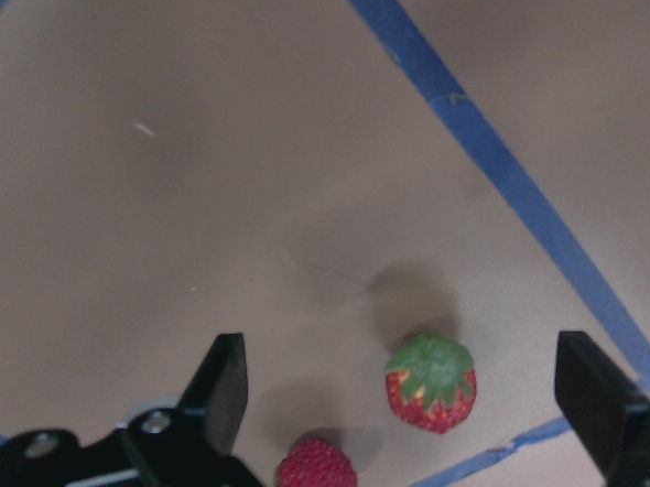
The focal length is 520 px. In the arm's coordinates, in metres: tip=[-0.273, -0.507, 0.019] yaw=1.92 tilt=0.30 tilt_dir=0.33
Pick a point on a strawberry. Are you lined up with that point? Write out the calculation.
Strawberry: pixel (432, 385)
Going straight down, the gripper lands at: (395, 303)
Gap right in the picture: about 0.012 m
Gap up in the picture: about -0.018 m
Picture right, in the arm's axes = (cos(yaw), sin(yaw)) = (cos(1.92), sin(1.92)) = (-0.342, 0.940)
Picture up, in the arm's axes = (-sin(yaw), cos(yaw)) = (-0.940, -0.342)
Move = gap right * picture right + gap up * picture up = 0.012 * (-0.342, 0.940) + (-0.018) * (-0.940, -0.342) = (0.013, 0.017) m
Goal = tip + move = (-0.273, -0.507) + (0.013, 0.017) = (-0.260, -0.490) m
Length of the move = sqrt(0.013^2 + 0.017^2) = 0.021 m
Lined up (within 0.02 m)? 0.021 >= 0.02, so no
